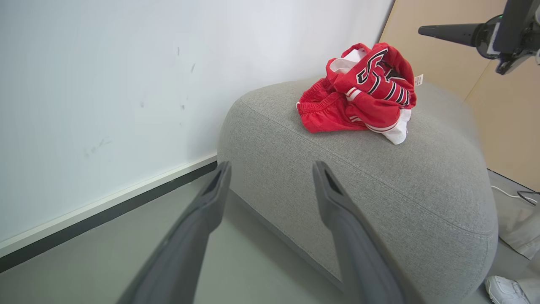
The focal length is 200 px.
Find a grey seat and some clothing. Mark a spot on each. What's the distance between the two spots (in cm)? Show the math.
Grey seat: at (415, 183), depth ≈ 30.5 cm
Clothing: at (360, 99), depth ≈ 33.2 cm
Offset in the image plane ≈ 15.2 cm
Depth offset = 33.2 - 30.5 = 2.7 cm
Straight-line distance = √(offset in the image plane² + depth offset²) = √(15.2² + 2.7²) = 15.4 cm
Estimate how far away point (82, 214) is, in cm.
41.9
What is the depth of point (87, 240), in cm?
44.1
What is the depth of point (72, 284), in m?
0.371
